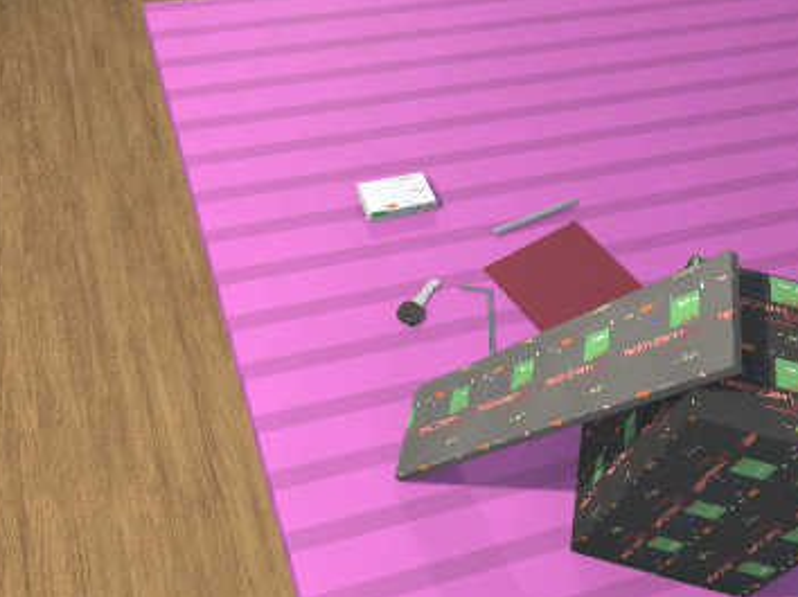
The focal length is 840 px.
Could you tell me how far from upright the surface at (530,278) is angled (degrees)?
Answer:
90°
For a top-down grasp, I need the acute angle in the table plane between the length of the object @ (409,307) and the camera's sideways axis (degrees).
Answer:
58°
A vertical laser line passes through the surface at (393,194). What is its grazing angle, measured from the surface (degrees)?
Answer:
89°
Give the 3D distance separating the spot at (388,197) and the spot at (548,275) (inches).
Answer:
5.3 in
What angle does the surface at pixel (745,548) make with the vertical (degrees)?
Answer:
0°
